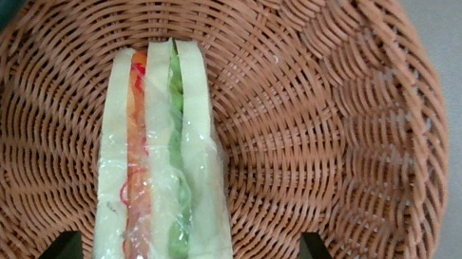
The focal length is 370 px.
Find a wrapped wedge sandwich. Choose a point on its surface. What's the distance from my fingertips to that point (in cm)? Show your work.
Where the fingertips would meet: at (193, 237), depth ≈ 16.3 cm
Wrapped wedge sandwich: at (163, 210), depth ≈ 15.4 cm
Ahead = object depth − fingertip depth = 15.4 − 16.3 = -0.9 cm
Right of the fingertips ≈ -1.2 cm
Down from the fingertips ≈ -1.5 cm
Straight-line distance = √(ahead² + right² + down²) = √((-0.9)² + (-1.2)² + (-1.5)²) = 2.1 cm
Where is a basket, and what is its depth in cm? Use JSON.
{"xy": [323, 124], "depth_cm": 21.3}
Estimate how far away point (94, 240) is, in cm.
15.2
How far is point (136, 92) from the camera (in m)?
0.17
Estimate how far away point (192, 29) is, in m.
0.21
